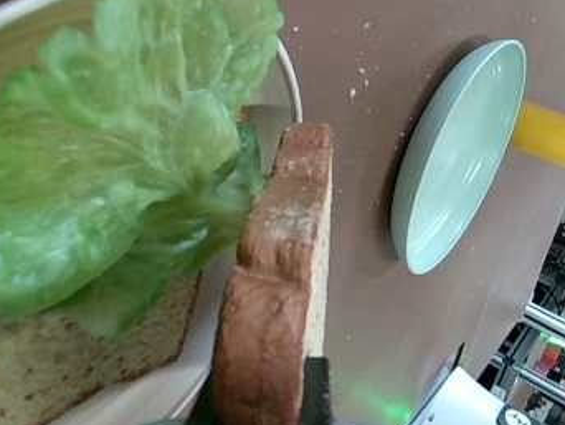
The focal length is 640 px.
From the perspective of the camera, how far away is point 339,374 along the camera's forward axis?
554mm

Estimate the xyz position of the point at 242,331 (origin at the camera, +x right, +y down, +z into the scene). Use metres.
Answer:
(-0.007, 0.022, 0.123)

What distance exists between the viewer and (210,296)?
27.9 cm

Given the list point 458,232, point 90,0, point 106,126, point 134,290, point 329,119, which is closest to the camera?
point 106,126

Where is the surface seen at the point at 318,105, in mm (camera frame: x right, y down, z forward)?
(19, -56, 328)

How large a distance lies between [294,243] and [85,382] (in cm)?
13.7

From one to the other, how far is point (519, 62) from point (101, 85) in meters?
0.45

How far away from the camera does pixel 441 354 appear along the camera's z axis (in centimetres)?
91.1

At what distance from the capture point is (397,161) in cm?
45.2

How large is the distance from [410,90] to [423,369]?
530 millimetres

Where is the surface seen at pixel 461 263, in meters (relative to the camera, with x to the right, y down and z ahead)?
(0.217, 0.061, 0.774)

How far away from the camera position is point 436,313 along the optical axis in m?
0.77

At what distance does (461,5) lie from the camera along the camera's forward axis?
0.43m

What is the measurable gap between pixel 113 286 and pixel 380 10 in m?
0.22

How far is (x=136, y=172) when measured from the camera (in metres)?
0.16

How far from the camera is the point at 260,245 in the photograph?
13.1 centimetres

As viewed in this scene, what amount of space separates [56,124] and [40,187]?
1.4 centimetres

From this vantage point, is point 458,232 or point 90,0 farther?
point 458,232

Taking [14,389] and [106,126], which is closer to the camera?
[106,126]

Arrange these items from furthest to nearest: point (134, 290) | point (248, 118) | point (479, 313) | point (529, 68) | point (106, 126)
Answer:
point (479, 313)
point (529, 68)
point (248, 118)
point (134, 290)
point (106, 126)

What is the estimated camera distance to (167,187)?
6.50 inches

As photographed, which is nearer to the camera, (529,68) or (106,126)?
(106,126)

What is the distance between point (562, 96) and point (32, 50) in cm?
83.1
